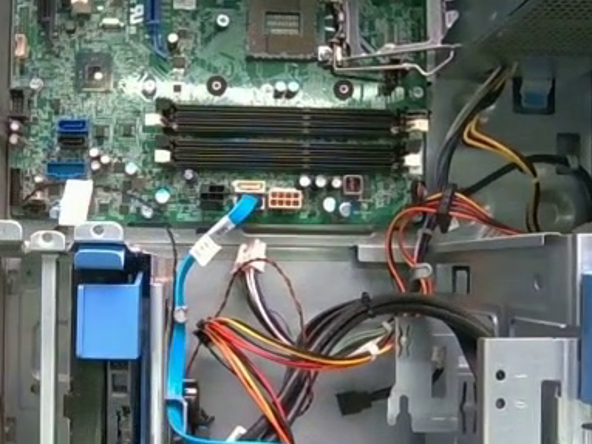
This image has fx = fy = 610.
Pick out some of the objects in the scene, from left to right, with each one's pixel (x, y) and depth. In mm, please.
1. blue plastic latch: [99, 256], 210 mm
2. blue plastic latch: [108, 316], 216 mm
3. black memory slot: [203, 121], 352 mm
4. black memory slot: [209, 153], 353 mm
5. black cable bundle: [492, 88], 346 mm
6. blue plastic latch: [529, 96], 372 mm

